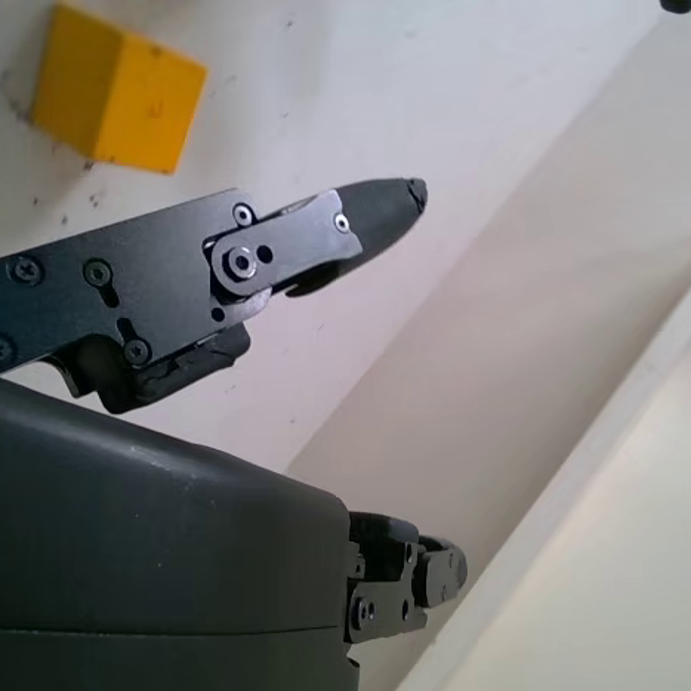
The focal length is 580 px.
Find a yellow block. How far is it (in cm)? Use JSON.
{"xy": [119, 89], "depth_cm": 22.0}
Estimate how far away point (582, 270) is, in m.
0.93
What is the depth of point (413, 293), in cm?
72.5
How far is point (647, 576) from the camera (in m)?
0.78
